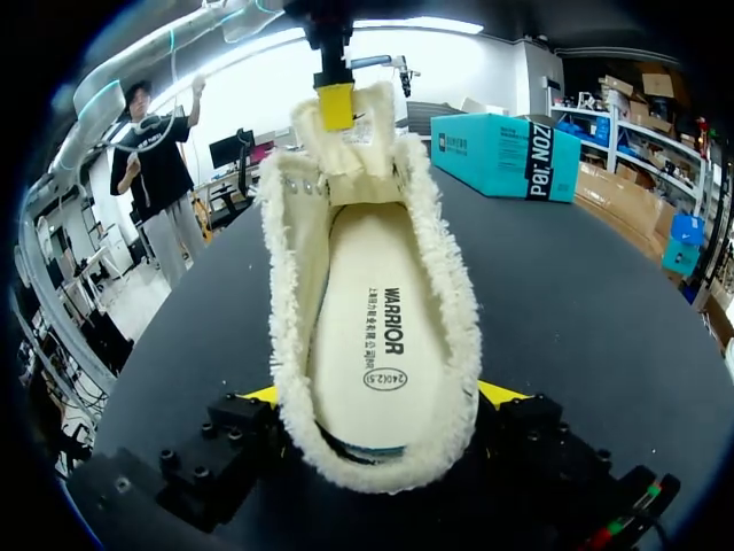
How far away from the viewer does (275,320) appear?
0.079 meters

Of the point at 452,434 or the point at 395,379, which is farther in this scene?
the point at 395,379

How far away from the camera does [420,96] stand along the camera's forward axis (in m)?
2.354

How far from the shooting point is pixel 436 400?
0.250 feet

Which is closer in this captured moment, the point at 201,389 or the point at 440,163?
the point at 201,389

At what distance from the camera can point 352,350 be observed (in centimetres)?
9.7

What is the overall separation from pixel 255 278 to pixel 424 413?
20.0cm

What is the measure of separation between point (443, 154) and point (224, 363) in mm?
585

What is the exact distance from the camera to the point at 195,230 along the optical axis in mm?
1180

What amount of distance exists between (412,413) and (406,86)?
281.3cm

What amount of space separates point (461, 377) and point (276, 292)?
7.0cm

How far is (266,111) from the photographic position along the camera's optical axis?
7.241 feet

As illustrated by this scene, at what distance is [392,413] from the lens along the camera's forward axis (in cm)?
7.6

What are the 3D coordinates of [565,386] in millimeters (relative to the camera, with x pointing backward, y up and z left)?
(-101, -53, -105)

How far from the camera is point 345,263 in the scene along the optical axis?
5.42 inches

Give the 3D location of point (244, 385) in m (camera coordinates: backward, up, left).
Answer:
(-0.119, -0.055, 0.082)

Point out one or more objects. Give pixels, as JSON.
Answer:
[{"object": "tongue", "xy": [344, 145]}]

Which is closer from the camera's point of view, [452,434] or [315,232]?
[452,434]
